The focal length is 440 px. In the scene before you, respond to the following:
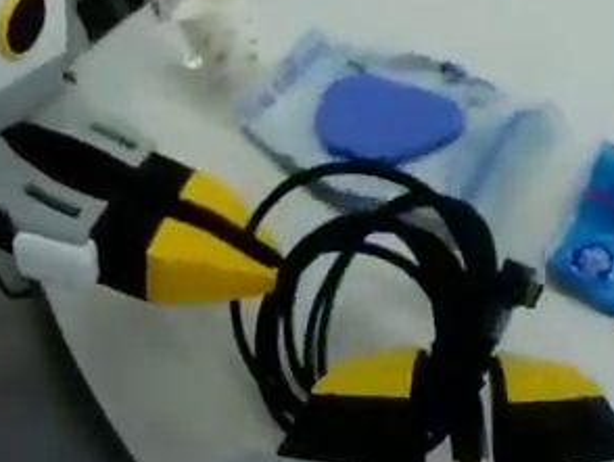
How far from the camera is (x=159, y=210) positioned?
0.165 metres

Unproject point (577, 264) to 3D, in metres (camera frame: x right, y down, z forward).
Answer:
(0.121, 0.019, 0.176)

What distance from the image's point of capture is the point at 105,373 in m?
0.259

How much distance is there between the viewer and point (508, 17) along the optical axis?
31.6cm

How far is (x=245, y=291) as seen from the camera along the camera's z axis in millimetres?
158

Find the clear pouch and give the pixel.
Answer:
(500, 145)

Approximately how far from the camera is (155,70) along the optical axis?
480 millimetres

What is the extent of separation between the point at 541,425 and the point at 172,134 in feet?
1.216

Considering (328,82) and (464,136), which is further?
(328,82)

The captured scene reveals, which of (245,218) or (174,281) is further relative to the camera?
(245,218)

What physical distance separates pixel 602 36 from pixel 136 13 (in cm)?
70.3

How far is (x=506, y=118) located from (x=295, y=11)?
0.299 metres

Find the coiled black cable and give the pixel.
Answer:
[381,293]

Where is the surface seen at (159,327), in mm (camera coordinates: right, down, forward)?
(-94, 60, 263)

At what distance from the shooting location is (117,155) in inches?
6.78

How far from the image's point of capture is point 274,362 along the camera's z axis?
17.6cm

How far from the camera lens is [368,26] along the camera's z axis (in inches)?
14.75

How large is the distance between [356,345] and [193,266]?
0.096 metres

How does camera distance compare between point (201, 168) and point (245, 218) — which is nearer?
point (245, 218)
